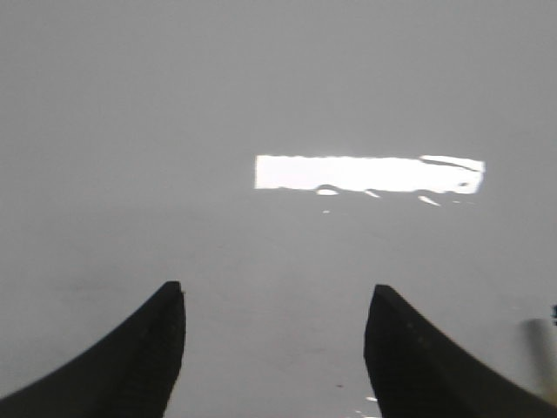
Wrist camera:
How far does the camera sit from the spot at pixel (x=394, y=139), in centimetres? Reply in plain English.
The spot at pixel (x=394, y=139) sits 25.3 centimetres from the camera.
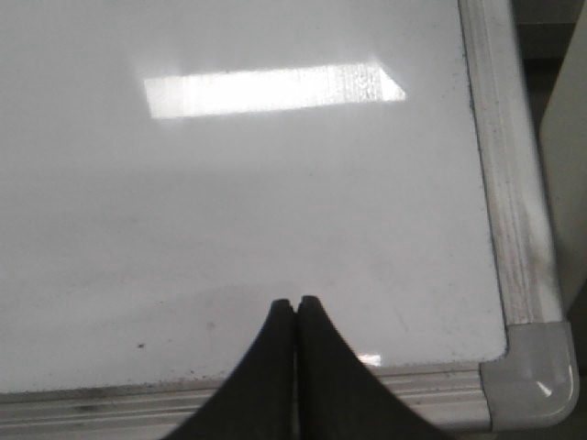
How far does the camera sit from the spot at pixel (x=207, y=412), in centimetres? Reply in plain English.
The spot at pixel (x=207, y=412) sits 6.8 centimetres from the camera.
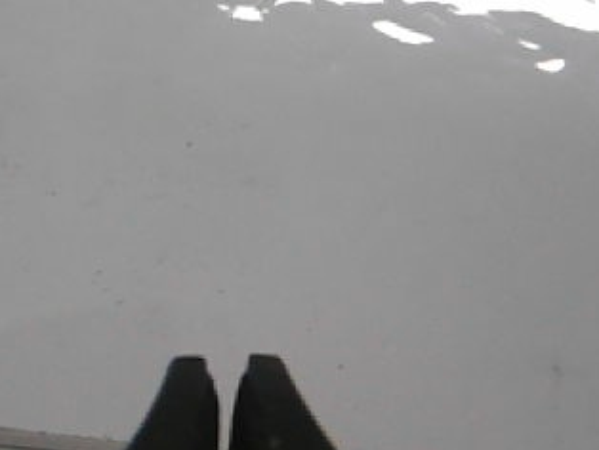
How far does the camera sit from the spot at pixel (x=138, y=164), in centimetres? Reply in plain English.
The spot at pixel (x=138, y=164) sits 16.6 centimetres from the camera.
